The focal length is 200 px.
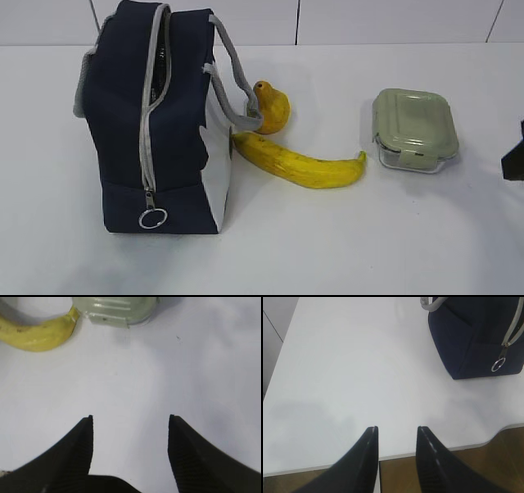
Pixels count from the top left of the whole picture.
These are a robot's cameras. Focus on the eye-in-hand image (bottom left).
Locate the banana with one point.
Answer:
(38, 333)

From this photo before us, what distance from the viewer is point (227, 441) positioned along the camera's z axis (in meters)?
0.25

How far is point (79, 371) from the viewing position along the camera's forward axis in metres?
0.29

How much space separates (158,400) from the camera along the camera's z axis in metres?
0.27

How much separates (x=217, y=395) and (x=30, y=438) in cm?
27.4

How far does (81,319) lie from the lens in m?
0.30

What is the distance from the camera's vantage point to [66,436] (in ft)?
0.30

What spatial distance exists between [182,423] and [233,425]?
0.17 m

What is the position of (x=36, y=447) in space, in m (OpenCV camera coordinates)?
(-0.143, 0.089, 0.302)

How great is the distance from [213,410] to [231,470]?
19.9 cm

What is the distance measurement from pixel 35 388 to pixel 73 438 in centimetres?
24.9

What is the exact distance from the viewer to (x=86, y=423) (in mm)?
105

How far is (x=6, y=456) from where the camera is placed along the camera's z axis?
1.022 ft

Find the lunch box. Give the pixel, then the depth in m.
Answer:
(114,309), 0.226 m

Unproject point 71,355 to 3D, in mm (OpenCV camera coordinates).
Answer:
(-90, -48, 298)

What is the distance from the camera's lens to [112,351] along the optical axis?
28.5cm
